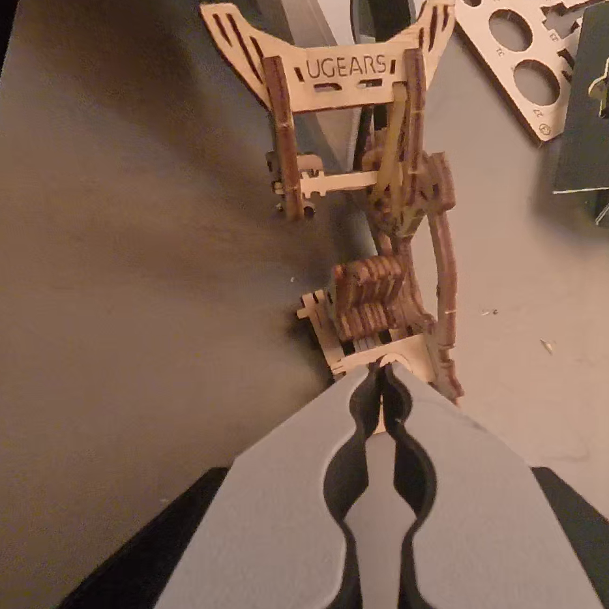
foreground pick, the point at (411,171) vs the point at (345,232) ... the point at (411,171)
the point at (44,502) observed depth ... 14.5 cm
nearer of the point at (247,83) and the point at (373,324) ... the point at (247,83)
